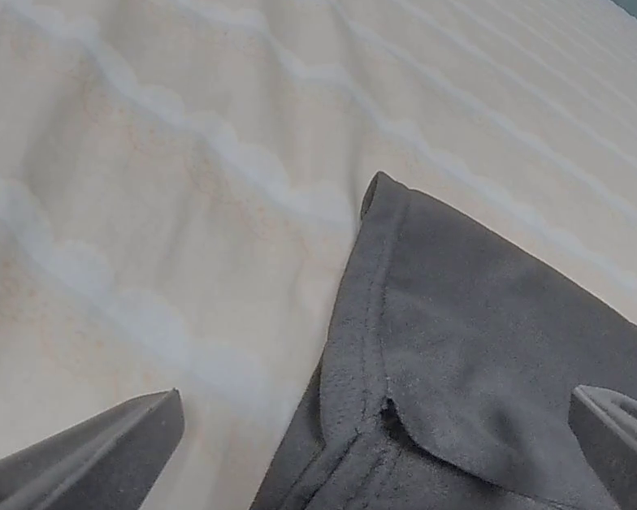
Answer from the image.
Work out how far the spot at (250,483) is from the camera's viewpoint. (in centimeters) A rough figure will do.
12 centimeters
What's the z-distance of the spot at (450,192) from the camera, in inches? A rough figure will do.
8 inches
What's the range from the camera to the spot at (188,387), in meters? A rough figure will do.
0.12 meters
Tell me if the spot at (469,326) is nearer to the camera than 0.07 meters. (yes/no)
no
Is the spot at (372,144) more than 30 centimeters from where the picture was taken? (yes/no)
no
